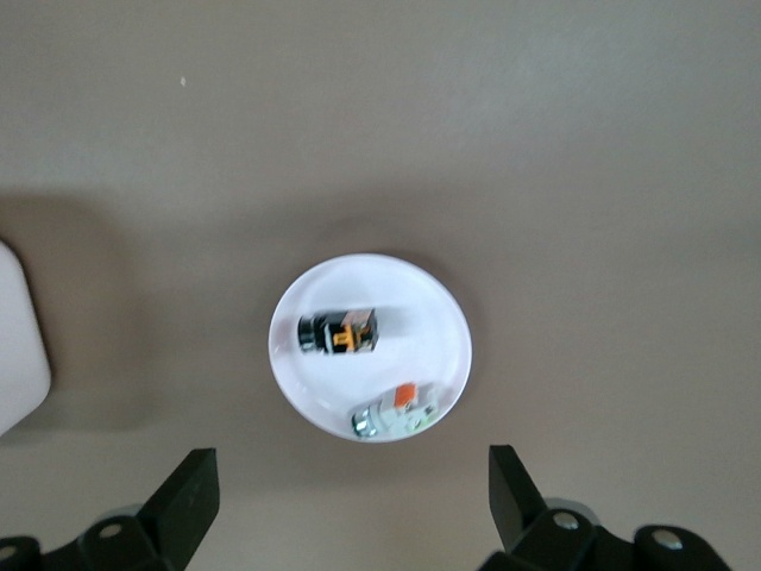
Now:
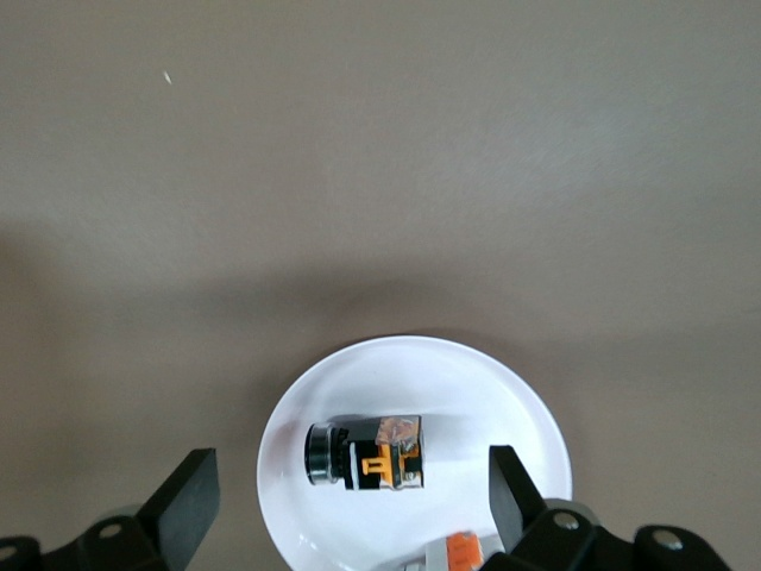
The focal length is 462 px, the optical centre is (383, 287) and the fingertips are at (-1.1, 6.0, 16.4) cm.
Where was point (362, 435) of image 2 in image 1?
[333, 320]
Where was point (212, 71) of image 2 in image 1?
[214, 75]
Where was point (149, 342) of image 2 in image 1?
[188, 266]
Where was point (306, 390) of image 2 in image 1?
[296, 295]
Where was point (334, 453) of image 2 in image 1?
[316, 333]
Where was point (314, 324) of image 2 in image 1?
[300, 249]
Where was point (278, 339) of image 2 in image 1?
[276, 260]
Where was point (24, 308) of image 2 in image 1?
[101, 247]
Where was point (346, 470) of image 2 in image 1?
[324, 342]
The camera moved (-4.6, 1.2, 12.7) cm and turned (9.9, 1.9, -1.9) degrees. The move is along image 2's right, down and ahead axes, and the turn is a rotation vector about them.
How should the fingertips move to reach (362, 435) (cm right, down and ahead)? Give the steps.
Match in image 1: (333, 320)
Lens distortion: small
Corrected for the turn = (333, 320) rotated by (-9.9, -1.9, 1.9) degrees = (313, 400)
Shift in x = 313 - 362 = -49 px
Pixels from centre = 313 - 383 = -70 px
Depth = (focal length * move right - pixels from centre * move ahead) / shift = (462 * (-4.6) - (-70) * 12.7) / (-49) = (-2125.2 - (-889)) / (-49) = -1236.2 / (-49) = 25.2 cm
Right of the camera = (x - centre x) * depth / focal length = (362 - 383) * 25.2 / 462 = -1.1 cm
Down from the camera = (y - centre y) * depth / focal length = (435 - 287) * 25.2 / 462 = 8.1 cm
Offset = (right, down, depth) - fingertips = (-1.1, 8.1, 25.2) - (-1.1, 6.0, 16.4) = (0.0, 2.1, 8.8) cm
Between the fingers? no
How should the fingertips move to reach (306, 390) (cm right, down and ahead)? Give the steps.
Match in image 1: (296, 295)
Lens distortion: small
Corrected for the turn = (296, 295) rotated by (-9.9, -1.9, 1.9) degrees = (277, 373)
Shift in x = 277 - 306 = -29 px
Pixels from centre = 277 - 383 = -106 px
Depth = (focal length * move right - pixels from centre * move ahead) / shift = (462 * (-4.6) - (-106) * 12.7) / (-29) = (-2125.2 - (-1346.2)) / (-29) = -779 / (-29) = 26.9 cm
Right of the camera = (x - centre x) * depth / focal length = (306 - 383) * 26.9 / 462 = -4.5 cm
Down from the camera = (y - centre y) * depth / focal length = (390 - 287) * 26.9 / 462 = 6.0 cm
Offset = (right, down, depth) - fingertips = (-4.5, 6.0, 26.9) - (-1.1, 6.0, 16.4) = (-3.4, 0.0, 10.5) cm
Between the fingers? no
